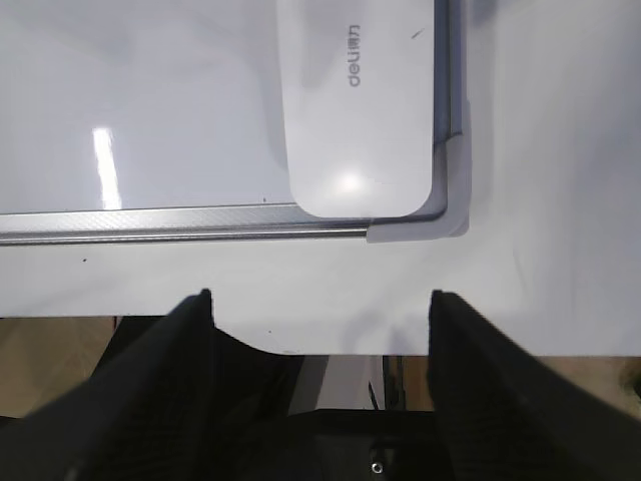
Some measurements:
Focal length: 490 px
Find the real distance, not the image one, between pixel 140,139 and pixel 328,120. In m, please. 0.110 meters
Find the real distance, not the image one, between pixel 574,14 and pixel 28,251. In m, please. 0.312 meters
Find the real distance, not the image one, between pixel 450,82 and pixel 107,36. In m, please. 0.169 meters
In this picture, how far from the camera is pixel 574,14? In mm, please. 218 millimeters
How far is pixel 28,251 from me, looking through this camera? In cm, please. 29.1 centimeters
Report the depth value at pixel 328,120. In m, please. 0.206 meters
